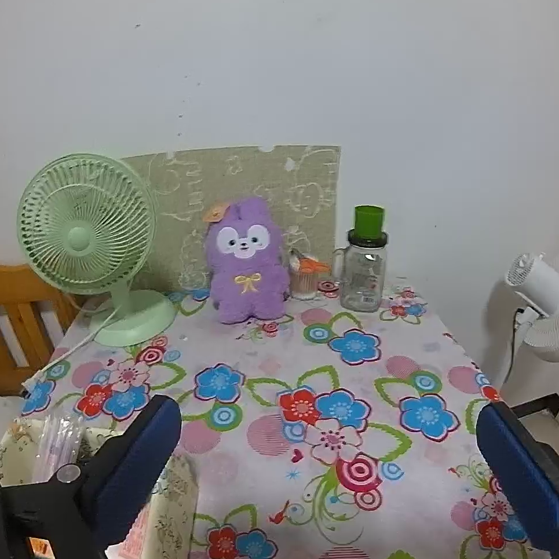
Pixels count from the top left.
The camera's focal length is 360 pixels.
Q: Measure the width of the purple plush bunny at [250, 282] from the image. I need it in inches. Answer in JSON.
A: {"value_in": 5.0}
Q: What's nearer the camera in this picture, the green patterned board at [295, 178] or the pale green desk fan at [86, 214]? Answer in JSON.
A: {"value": "pale green desk fan"}
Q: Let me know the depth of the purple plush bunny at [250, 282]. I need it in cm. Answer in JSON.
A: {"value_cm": 59.4}
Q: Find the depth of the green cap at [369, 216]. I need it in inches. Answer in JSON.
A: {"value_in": 23.0}
